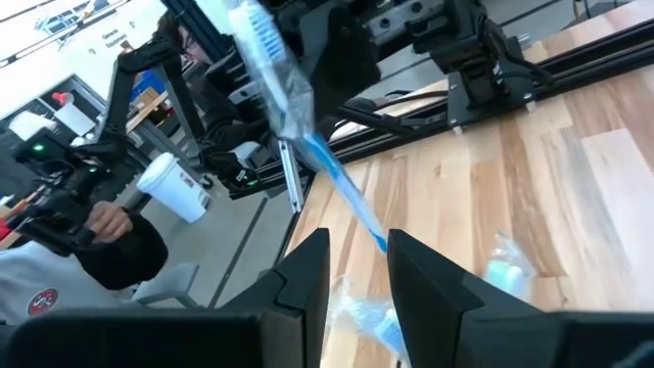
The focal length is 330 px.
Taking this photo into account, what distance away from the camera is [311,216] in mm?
622

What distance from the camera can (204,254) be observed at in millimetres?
2638

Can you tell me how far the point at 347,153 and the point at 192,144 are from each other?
0.37 m

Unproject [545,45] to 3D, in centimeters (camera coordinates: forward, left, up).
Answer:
(56.5, -37.4, 24.0)

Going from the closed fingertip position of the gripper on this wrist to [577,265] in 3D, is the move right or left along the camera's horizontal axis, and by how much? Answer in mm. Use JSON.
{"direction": "right", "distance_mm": 226}

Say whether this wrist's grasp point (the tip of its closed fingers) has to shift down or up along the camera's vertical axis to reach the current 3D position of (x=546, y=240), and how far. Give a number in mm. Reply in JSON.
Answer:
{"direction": "down", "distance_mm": 39}

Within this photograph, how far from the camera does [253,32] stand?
0.16 m

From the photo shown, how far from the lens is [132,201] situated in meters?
3.33

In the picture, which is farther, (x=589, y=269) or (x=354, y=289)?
(x=354, y=289)

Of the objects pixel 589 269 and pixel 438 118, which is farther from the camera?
pixel 438 118

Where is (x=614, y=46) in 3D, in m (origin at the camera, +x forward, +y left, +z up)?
(0.455, -0.397, 0.192)

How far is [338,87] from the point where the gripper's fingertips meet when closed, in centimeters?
12.2

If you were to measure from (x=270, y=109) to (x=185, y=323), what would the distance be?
15.1 centimetres

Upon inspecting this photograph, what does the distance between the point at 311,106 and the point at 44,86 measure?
4980 mm

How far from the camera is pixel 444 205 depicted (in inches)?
17.98

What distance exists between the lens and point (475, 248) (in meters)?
0.38

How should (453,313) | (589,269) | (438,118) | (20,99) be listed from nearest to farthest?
1. (453,313)
2. (589,269)
3. (438,118)
4. (20,99)

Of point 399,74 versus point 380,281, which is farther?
point 399,74

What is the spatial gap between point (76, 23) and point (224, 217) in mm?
3158

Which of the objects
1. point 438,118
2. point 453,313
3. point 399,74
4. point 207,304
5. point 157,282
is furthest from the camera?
point 399,74

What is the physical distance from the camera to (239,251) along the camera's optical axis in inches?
92.48

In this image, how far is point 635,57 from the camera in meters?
0.42

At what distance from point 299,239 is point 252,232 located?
191.7cm

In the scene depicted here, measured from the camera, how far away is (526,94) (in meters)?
0.48

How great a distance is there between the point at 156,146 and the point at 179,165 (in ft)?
1.04

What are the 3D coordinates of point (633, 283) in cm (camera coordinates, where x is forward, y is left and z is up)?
(27.9, -25.9, -8.3)

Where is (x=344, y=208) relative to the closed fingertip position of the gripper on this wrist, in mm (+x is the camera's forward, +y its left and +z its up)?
(471, -20, -21)
